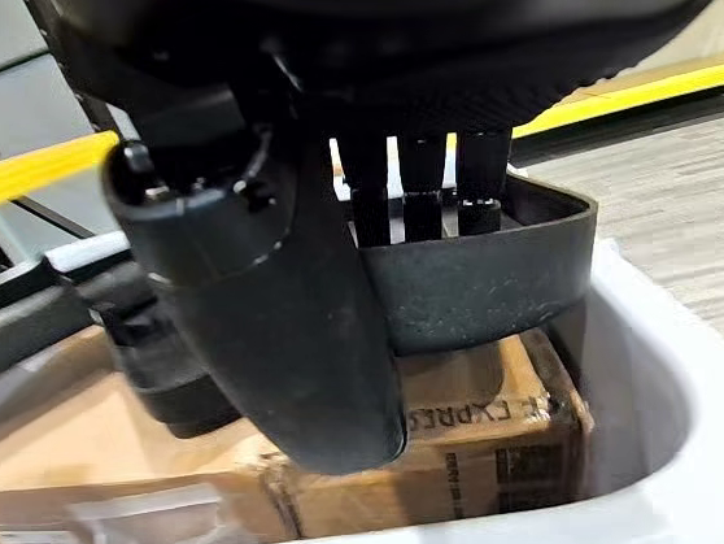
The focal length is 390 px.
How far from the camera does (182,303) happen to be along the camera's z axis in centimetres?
6.6

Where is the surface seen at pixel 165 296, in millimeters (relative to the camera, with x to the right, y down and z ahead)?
(-32, 4, 67)

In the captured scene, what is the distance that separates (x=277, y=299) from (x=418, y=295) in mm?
30

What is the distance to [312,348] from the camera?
0.073 m

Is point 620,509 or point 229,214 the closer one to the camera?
point 229,214

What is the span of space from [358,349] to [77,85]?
6.1cm

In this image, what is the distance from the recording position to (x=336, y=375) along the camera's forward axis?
0.254 feet

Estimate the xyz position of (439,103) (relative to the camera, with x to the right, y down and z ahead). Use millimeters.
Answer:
(12, -26, 61)

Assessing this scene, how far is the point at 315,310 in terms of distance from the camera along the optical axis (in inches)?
2.78

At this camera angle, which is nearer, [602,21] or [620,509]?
[602,21]

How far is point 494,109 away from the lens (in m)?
0.063

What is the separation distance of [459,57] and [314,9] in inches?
0.74

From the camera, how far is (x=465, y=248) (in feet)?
0.263

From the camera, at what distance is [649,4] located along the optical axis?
0.044 meters

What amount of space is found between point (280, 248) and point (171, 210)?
0.053ft

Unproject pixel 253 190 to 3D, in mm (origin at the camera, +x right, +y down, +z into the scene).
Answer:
(-16, -12, 59)

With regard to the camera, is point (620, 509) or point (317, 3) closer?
point (317, 3)

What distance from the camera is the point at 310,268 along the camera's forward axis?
6.8 centimetres

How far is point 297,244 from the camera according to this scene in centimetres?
6.6

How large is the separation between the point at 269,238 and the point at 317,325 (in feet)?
0.061

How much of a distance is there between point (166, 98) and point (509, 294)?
71 millimetres
